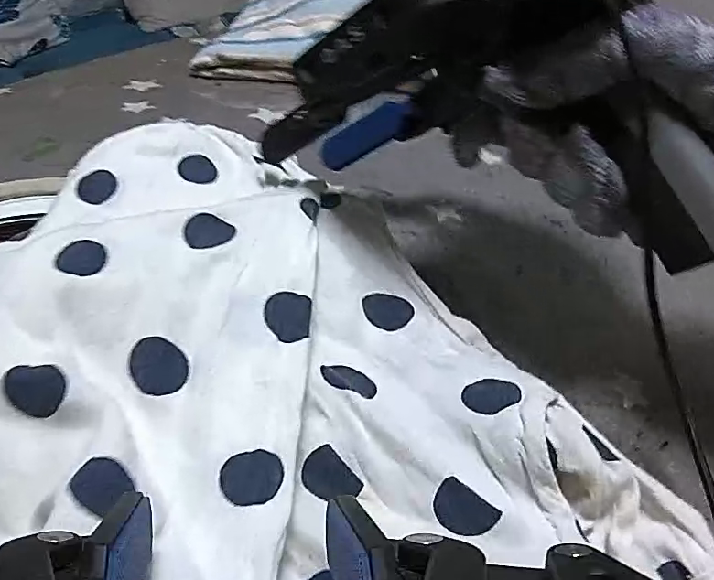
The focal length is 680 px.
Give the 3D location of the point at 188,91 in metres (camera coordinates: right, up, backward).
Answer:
(-0.114, 0.141, -0.453)

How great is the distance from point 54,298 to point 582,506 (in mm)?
173

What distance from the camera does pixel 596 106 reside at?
213 millimetres

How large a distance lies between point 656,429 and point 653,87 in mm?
122

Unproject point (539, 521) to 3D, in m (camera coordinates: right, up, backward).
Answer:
(0.053, -0.063, -0.178)

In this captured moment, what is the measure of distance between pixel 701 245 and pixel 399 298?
0.104m

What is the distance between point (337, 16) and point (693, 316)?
0.343 m

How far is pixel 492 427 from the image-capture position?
0.195m

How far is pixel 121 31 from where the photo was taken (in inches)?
69.65

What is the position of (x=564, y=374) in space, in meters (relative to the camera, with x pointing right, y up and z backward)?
(0.082, -0.031, -0.257)

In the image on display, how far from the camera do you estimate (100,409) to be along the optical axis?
0.179 meters

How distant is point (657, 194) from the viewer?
0.656 ft

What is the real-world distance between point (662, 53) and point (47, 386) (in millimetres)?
210

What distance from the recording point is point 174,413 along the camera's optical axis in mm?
184

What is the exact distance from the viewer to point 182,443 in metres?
0.177

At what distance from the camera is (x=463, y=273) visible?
0.999 feet

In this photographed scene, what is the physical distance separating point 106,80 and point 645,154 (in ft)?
1.342

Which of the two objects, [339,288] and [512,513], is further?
[339,288]

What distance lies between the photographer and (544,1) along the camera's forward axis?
0.199 meters

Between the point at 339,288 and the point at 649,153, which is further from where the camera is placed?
the point at 339,288
